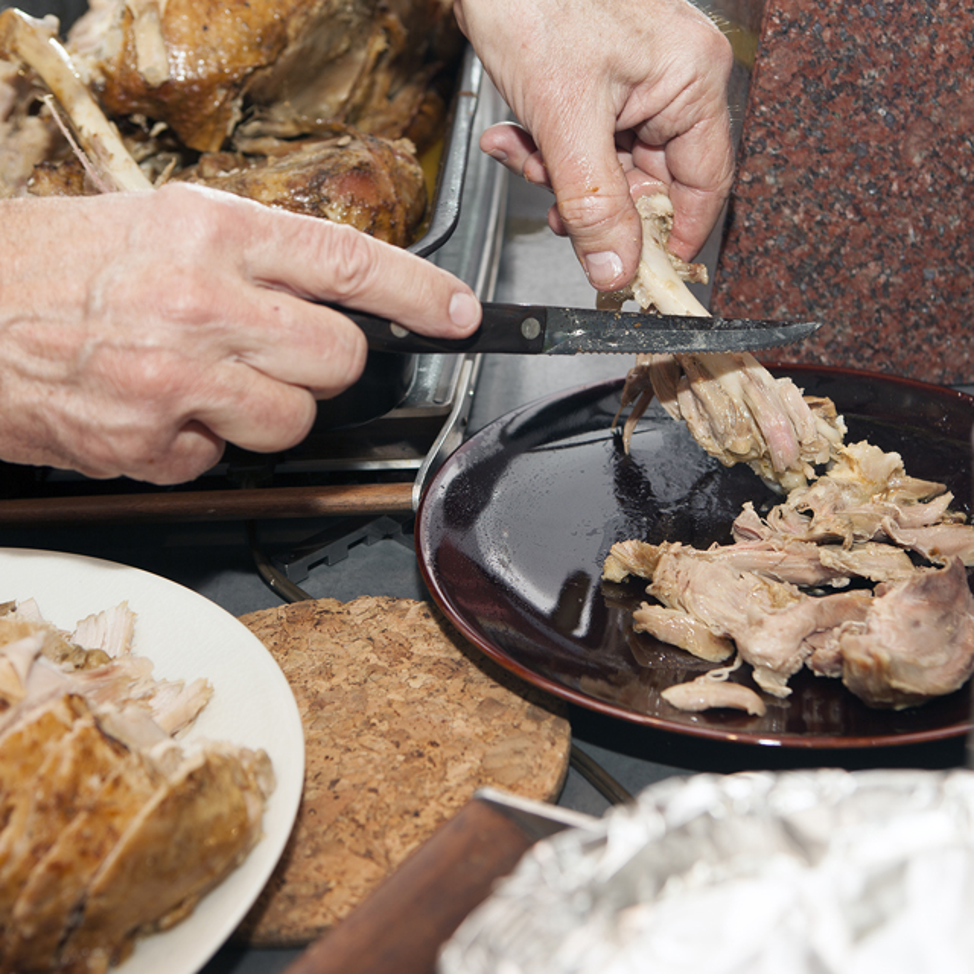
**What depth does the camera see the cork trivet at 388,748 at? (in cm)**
Close to 49.8cm.

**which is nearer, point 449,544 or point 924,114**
Point 449,544 is the nearer one.

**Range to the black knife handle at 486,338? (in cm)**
Around 51.7cm.

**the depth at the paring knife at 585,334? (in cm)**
Estimated at 52.9cm.

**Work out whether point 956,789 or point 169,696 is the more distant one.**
Point 169,696, I'd say.

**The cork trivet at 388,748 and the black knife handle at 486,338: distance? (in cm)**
About 15.7cm apart.

